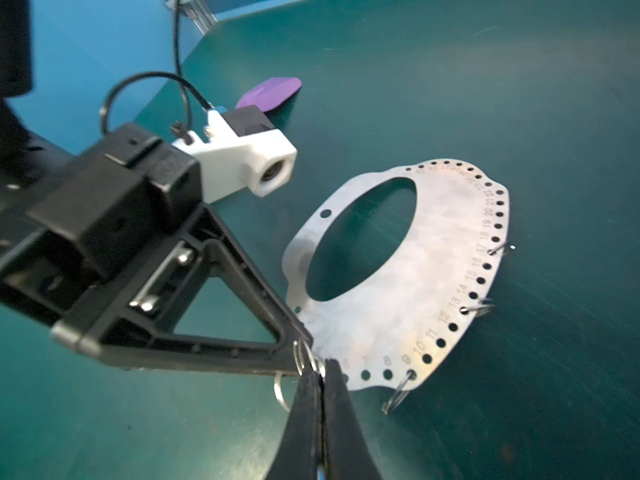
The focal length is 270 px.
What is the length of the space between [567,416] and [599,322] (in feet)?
0.151

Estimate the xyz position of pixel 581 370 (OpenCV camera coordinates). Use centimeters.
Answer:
(12.5, 5.8, 13.5)

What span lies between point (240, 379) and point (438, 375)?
0.440 feet

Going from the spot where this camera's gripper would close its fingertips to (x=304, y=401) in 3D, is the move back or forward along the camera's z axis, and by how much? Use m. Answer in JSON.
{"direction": "back", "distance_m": 0.022}

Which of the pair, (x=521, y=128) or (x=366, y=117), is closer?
(x=521, y=128)

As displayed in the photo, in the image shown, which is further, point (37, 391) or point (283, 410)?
point (37, 391)

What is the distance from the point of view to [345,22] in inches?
14.34

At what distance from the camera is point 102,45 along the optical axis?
46.1 cm

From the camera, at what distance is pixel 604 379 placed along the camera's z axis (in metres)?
0.131

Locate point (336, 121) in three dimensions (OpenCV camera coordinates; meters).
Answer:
(0.017, -0.120, 0.281)

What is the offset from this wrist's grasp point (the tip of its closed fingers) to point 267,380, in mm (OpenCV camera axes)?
(-34, 47, 96)

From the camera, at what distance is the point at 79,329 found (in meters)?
0.094

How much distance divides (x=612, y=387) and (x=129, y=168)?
0.223 meters

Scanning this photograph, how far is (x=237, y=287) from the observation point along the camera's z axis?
0.459ft

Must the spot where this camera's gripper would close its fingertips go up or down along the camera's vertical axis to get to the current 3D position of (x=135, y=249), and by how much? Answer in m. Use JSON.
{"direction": "up", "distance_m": 0.040}

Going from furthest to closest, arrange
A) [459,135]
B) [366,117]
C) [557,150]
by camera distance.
[366,117], [459,135], [557,150]

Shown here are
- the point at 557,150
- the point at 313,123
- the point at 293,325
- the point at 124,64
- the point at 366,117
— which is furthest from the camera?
the point at 124,64

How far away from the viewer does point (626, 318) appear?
0.135 m

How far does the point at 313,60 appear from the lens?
1.156 ft

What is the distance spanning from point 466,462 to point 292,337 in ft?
0.330

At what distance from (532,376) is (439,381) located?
44 mm

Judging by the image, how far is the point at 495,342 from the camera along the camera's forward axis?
152 mm

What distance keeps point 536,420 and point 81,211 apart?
205 millimetres

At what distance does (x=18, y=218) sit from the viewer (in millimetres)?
87

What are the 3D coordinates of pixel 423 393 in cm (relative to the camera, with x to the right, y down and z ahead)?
(5.7, 7.9, 15.6)

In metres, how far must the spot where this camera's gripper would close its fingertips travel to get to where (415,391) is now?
0.088

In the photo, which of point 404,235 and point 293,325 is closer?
point 293,325
